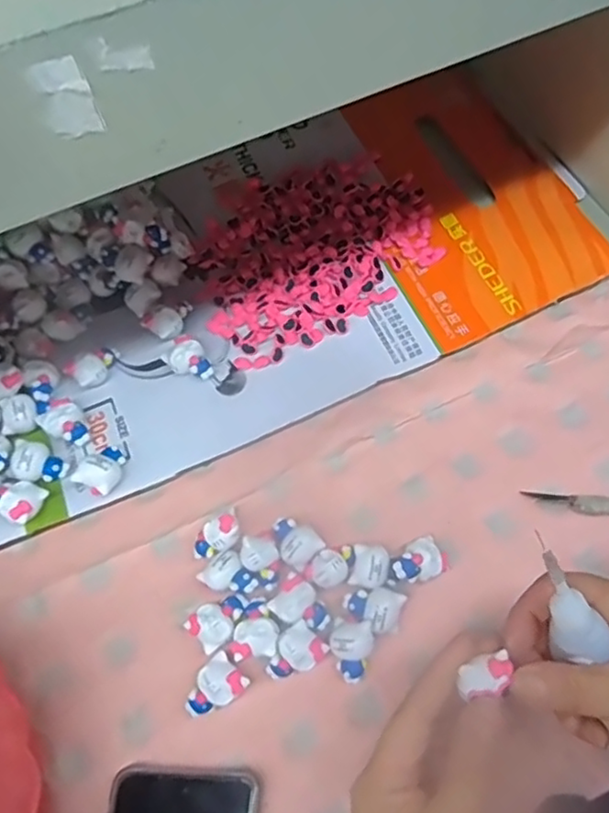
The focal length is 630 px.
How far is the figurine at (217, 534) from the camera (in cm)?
39.4
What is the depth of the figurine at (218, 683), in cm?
36.0
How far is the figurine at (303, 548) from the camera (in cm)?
39.6
